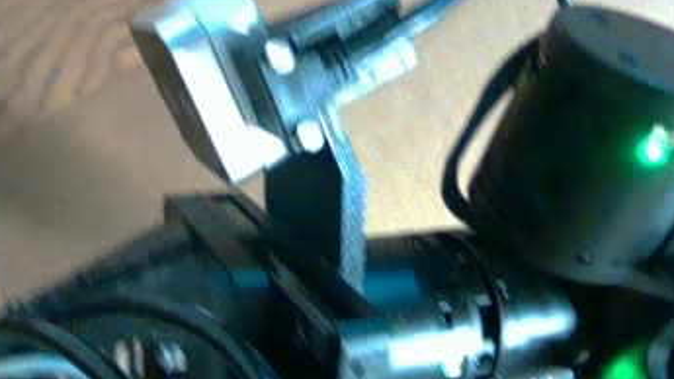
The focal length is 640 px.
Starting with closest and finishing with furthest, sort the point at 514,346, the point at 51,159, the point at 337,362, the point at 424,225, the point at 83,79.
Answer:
1. the point at 337,362
2. the point at 514,346
3. the point at 51,159
4. the point at 83,79
5. the point at 424,225

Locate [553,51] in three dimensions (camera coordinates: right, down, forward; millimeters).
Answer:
(53, -34, 163)

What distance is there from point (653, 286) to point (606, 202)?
0.111ft

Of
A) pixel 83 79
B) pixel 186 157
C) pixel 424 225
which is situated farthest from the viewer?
pixel 424 225

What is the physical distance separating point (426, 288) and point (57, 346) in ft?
0.32

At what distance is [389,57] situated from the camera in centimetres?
15.2

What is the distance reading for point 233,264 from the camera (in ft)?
0.52

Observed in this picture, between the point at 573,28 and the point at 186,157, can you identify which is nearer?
the point at 573,28

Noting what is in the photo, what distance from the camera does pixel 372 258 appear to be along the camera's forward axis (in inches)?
7.07

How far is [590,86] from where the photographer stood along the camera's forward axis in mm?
155

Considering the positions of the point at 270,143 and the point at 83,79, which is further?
the point at 83,79

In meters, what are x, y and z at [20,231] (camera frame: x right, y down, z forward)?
(-0.208, 0.027, 0.402)

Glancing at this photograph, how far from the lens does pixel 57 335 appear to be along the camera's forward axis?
0.423 ft

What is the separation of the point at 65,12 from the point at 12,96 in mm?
121

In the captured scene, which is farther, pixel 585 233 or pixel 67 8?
pixel 67 8

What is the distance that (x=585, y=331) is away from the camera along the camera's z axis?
0.658 ft

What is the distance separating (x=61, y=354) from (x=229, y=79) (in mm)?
69

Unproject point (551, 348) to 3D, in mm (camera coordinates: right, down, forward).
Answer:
(65, 48, 194)

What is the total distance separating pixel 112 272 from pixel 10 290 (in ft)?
0.87

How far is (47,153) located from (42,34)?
0.343 ft

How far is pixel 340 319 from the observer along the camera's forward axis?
139 mm

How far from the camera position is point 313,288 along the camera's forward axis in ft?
0.49

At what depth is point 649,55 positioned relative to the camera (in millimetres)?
164
